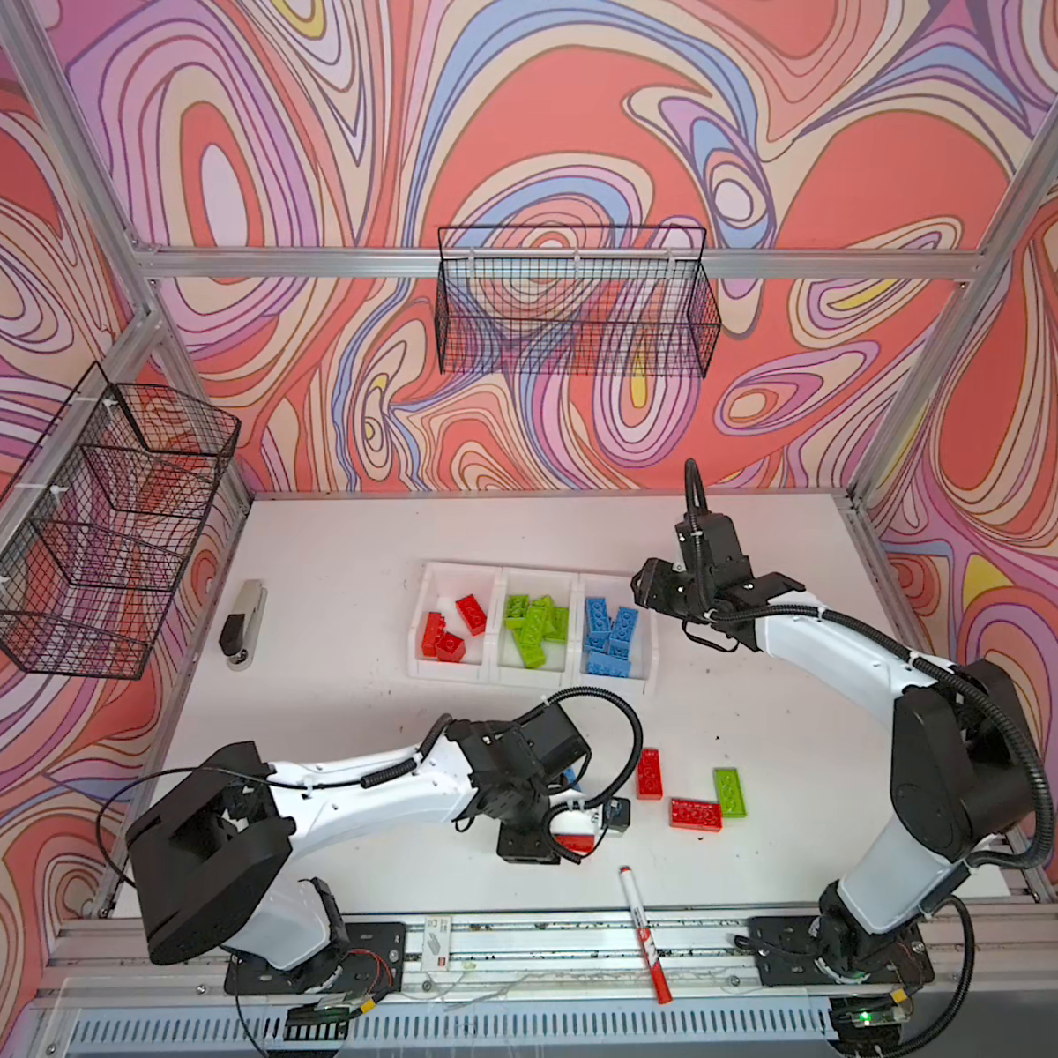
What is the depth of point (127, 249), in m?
0.882
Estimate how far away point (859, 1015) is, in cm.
72.1
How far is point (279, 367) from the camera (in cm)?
107.0
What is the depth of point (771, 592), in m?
0.669
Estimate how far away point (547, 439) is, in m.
1.203
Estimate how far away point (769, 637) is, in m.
0.644
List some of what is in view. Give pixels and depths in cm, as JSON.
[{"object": "black grey stapler", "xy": [238, 637], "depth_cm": 99.0}]
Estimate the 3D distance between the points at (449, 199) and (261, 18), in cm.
27.7
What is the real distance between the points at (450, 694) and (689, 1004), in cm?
48.9
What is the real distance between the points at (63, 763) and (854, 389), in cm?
129.5
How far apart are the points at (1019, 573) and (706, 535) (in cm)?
49.6
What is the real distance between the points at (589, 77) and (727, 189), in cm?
23.6
